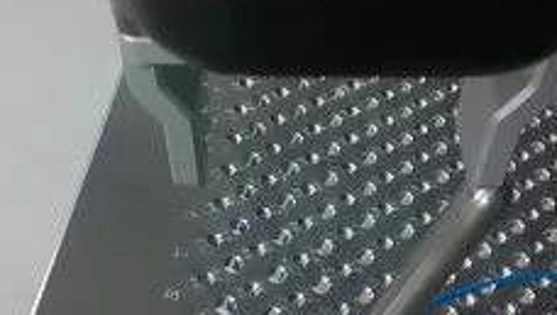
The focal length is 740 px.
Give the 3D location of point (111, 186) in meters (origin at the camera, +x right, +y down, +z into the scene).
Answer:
(-0.075, 0.013, 0.333)

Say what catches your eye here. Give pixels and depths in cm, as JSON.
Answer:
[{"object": "upright post", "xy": [418, 277], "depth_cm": 20.1}]

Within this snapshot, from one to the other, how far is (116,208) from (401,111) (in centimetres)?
17.2

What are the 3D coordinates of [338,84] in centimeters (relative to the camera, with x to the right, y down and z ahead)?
(3.3, -4.1, 41.2)

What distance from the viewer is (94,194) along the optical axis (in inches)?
12.95

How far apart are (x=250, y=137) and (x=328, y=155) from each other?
0.041 m

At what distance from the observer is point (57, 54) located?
0.382m

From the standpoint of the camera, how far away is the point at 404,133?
40.3 cm

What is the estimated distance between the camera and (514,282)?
359 millimetres

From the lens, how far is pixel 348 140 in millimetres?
393

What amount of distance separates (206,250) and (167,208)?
2.6 centimetres

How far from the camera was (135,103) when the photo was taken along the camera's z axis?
36.7cm

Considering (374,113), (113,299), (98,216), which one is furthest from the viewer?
(374,113)

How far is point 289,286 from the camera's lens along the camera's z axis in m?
0.326

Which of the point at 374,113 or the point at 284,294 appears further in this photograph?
the point at 374,113

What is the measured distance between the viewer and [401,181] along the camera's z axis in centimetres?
38.0

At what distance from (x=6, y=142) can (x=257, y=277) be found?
5.09 inches

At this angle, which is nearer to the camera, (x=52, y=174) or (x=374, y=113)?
(x=52, y=174)
